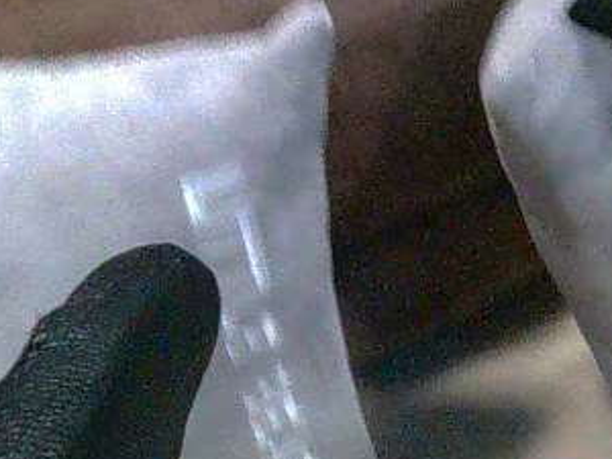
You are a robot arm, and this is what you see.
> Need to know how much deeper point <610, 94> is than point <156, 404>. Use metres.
0.225 m
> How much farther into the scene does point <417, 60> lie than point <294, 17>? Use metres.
0.084 m
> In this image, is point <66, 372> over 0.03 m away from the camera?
yes
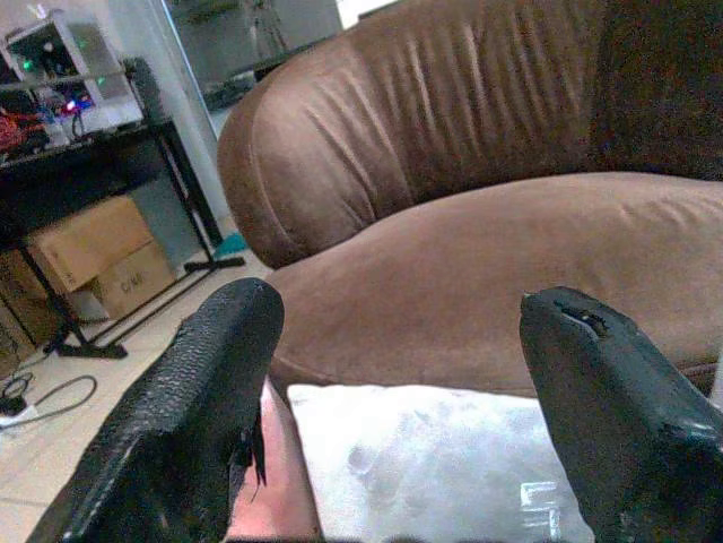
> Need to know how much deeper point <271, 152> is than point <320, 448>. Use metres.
0.318 m
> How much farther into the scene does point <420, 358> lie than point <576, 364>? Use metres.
0.377 m
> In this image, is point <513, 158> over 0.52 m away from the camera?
yes
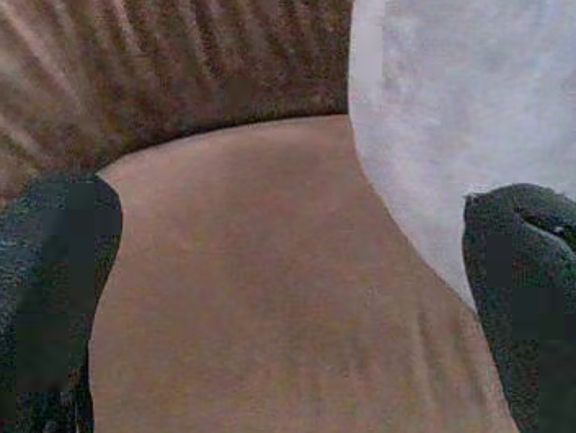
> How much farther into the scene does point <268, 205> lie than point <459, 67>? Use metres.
0.218 m
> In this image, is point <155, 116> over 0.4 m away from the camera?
yes
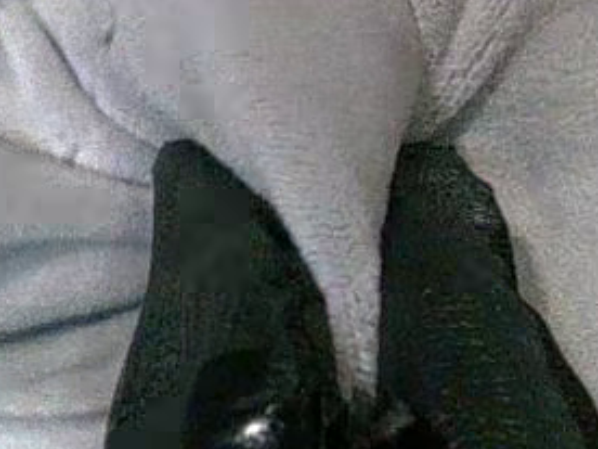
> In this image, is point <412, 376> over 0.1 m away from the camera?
no
